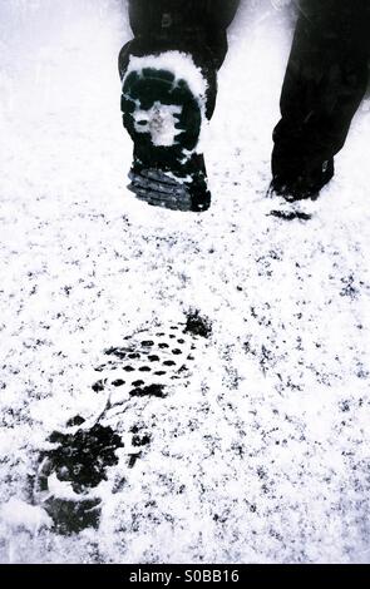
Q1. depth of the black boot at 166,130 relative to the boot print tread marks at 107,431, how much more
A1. Approximately 10.8 centimeters

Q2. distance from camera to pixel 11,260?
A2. Approximately 68.1 centimeters

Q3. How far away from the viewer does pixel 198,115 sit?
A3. Approximately 61.8 centimeters

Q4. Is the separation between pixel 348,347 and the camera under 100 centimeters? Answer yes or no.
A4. Yes

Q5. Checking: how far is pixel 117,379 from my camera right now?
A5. Approximately 56.3 centimeters

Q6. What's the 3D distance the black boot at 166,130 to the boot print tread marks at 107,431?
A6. Approximately 38.7 centimeters

